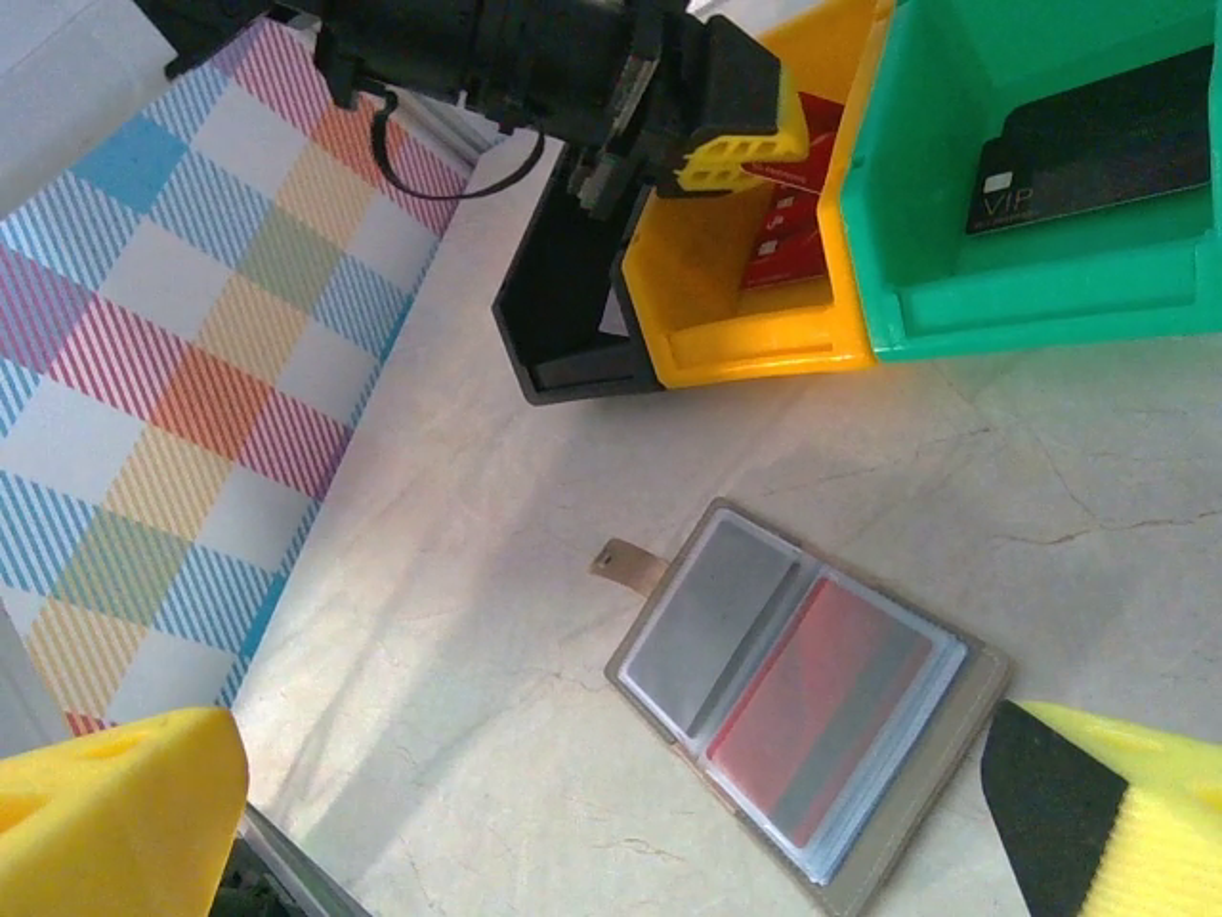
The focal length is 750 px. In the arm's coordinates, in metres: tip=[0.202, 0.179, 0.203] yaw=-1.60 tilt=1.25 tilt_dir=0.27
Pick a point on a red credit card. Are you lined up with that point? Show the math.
Red credit card: pixel (808, 172)
Where the gripper would land, going straight down: (1081, 915)
Error right in the picture ≈ 0.005 m (as if seen from straight overhead; perspective puts the point's pixel left of the landing spot)
Error up in the picture ≈ 0.300 m
Picture right, in the arm's axes = (cos(yaw), sin(yaw)) = (cos(-1.60), sin(-1.60)) = (-0.029, -1.000)
Picture up, in the arm's axes = (-sin(yaw), cos(yaw)) = (1.000, -0.029)
Move = error right · picture right + error up · picture up = 0.005 · (-0.029, -1.000) + 0.300 · (1.000, -0.029) = (0.300, -0.014) m
Target = tip + move = (0.202, 0.179) + (0.300, -0.014) = (0.502, 0.165) m
Distance to move = √(0.300² + (-0.014)²) = 0.300 m
Lined up (within 0.02 m)? 0.300 ≥ 0.02, so no
